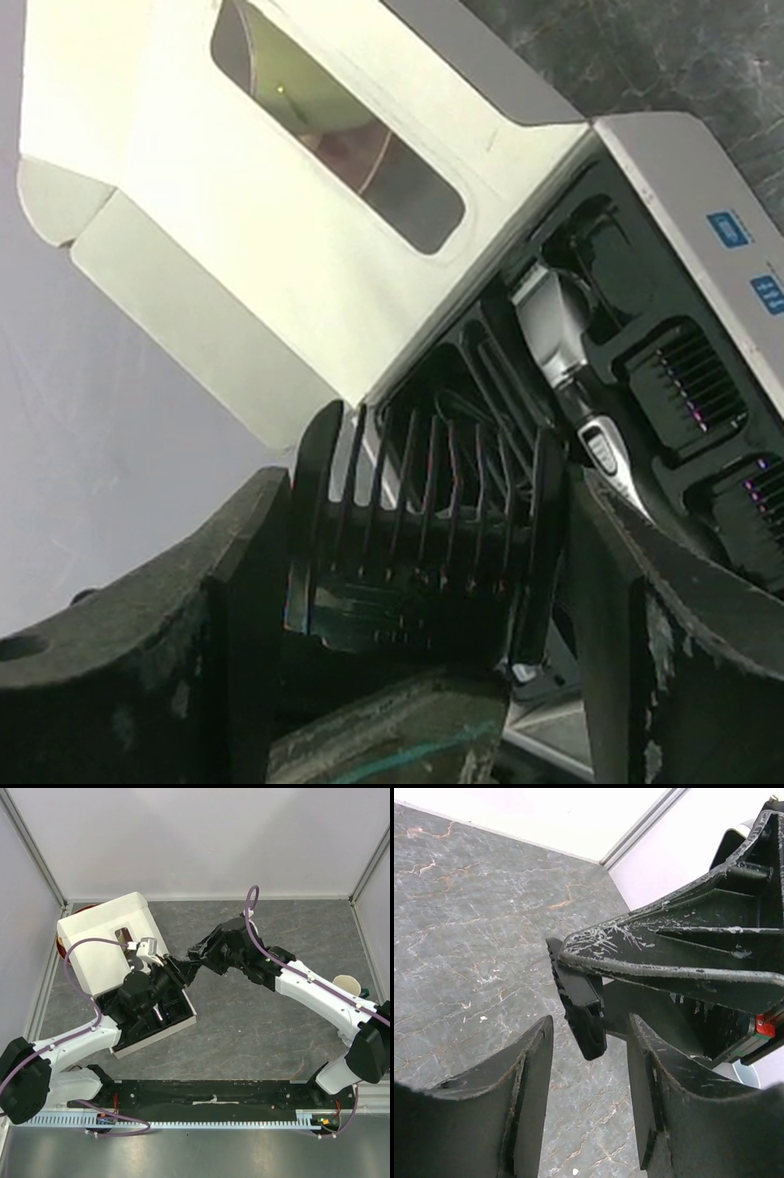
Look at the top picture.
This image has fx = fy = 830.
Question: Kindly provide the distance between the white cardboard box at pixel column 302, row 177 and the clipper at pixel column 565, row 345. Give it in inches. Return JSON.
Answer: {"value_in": 6.4}

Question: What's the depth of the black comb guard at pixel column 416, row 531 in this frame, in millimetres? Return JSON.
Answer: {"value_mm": 141}

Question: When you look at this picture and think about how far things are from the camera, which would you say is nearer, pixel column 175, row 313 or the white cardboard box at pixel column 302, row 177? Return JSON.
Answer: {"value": "white cardboard box at pixel column 302, row 177"}

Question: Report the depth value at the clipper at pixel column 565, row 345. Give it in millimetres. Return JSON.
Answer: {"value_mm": 369}

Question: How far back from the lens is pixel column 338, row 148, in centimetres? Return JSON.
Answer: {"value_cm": 39.7}

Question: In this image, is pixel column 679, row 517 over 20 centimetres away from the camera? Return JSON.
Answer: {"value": true}

